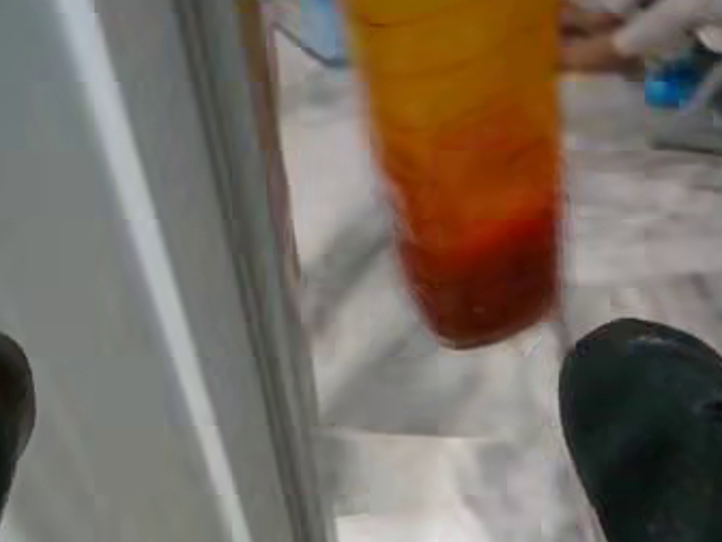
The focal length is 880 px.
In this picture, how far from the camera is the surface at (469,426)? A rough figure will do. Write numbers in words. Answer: one hundred thirteen centimetres
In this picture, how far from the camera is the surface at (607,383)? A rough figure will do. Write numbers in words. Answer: ten centimetres
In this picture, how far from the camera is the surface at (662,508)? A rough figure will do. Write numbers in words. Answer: eight centimetres
